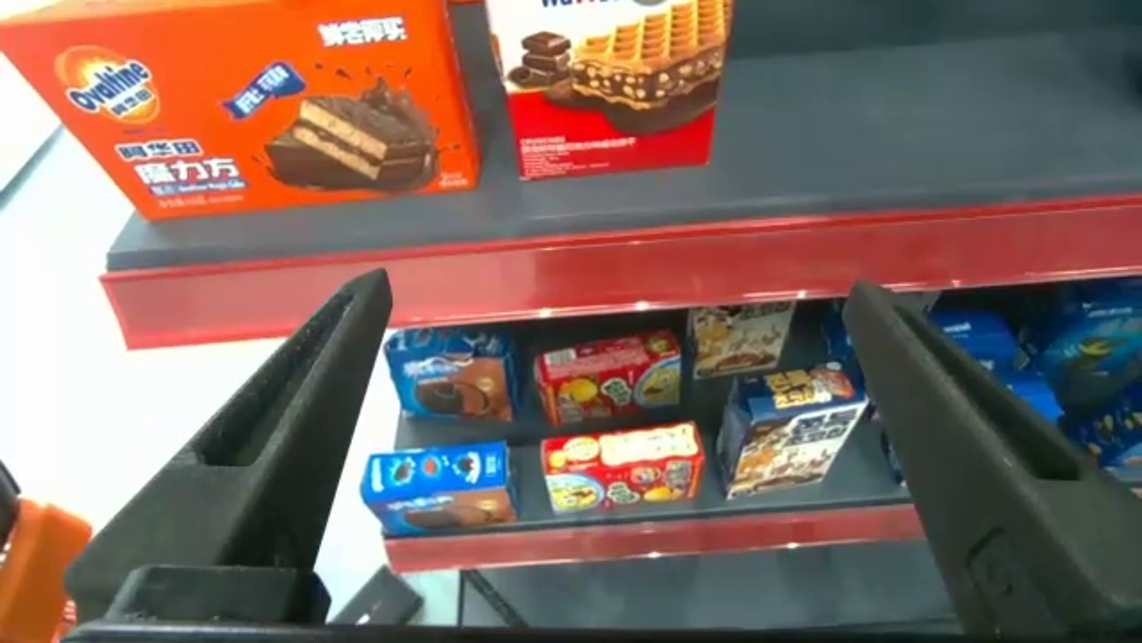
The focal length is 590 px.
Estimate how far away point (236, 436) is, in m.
0.08
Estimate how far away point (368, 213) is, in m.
0.27
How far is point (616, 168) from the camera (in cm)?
27.8
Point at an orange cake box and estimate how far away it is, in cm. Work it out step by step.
Pixel: (243, 104)
Endpoints: (54, 109), (468, 109)
Size in the image = 468 - 54 = 414 px
Actual size ≈ 16.4 cm
Depth = focal length × actual size / size in the image = 590 × 16.4 / 414 = 23.4 cm
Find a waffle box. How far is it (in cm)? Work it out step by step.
Pixel: (612, 63)
Endpoints: (507, 89), (716, 89)
Size in the image = 716 - 507 = 209 px
Actual size ≈ 8.9 cm
Depth = focal length × actual size / size in the image = 590 × 8.9 / 209 = 25.1 cm
